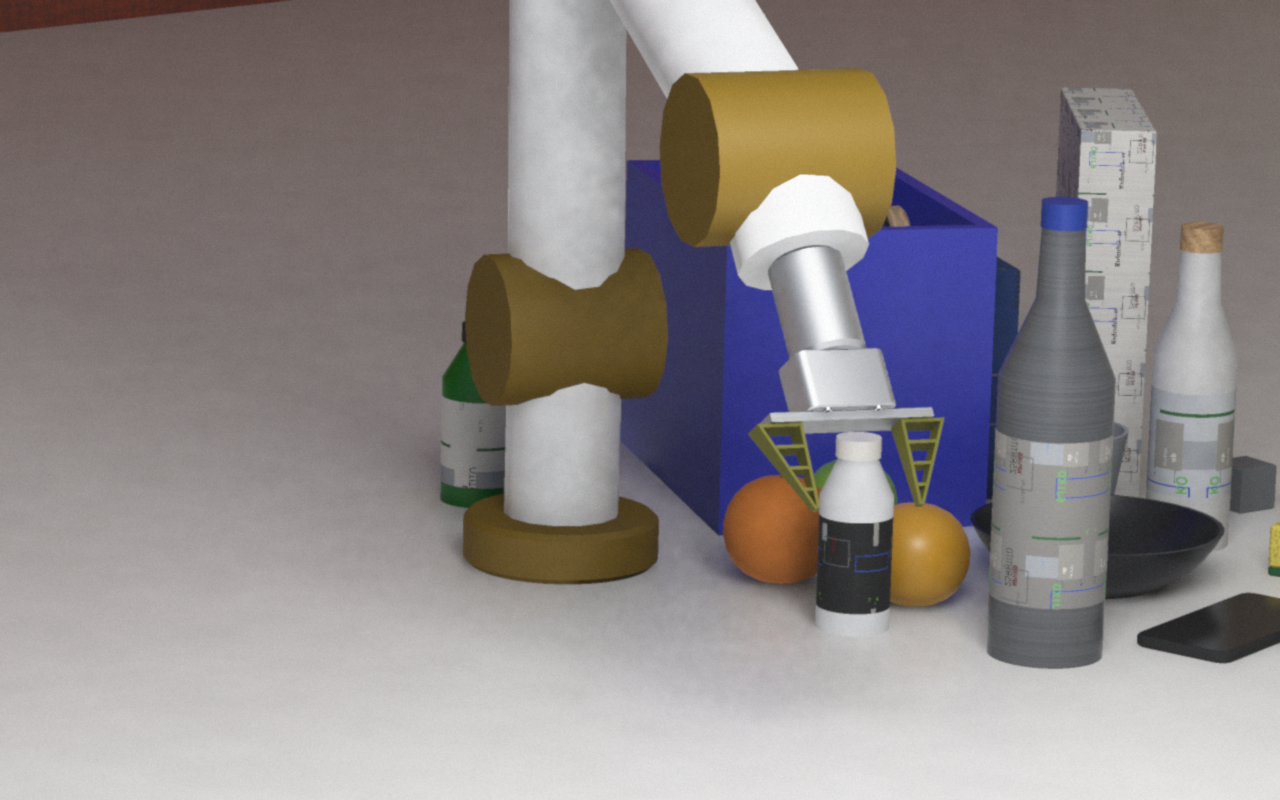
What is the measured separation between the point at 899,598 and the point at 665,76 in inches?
17.97

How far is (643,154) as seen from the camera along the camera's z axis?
4952mm

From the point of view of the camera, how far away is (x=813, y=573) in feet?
10.661

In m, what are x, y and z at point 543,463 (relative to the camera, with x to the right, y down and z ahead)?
(-0.066, 0.044, 3.253)

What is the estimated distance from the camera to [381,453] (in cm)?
360.8

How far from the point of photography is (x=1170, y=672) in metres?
3.068

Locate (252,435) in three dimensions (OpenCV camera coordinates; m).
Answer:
(-0.299, 0.027, 3.655)

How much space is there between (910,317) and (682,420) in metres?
0.201

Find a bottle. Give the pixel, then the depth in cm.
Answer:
(1052, 466), 303.9 cm

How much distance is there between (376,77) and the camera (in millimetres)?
5413

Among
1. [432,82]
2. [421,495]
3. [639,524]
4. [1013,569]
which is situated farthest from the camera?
[432,82]

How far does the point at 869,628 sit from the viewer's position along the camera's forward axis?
313.5 centimetres

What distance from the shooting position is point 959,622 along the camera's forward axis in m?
3.175

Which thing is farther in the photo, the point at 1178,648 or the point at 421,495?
the point at 421,495

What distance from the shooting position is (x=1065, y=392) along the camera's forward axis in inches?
119.24

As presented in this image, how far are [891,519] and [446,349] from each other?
0.918m

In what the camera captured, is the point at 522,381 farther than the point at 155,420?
No
